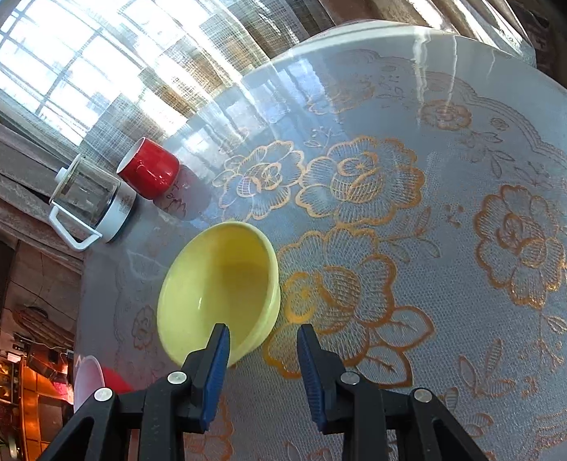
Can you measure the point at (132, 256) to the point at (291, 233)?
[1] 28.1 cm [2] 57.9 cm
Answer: [1]
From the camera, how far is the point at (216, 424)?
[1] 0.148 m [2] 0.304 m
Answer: [1]
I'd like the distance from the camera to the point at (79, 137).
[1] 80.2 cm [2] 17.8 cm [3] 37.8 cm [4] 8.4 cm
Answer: [1]
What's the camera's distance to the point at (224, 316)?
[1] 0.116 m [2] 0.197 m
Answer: [2]
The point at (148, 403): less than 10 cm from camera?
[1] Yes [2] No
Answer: [1]
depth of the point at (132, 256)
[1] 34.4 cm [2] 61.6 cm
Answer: [1]
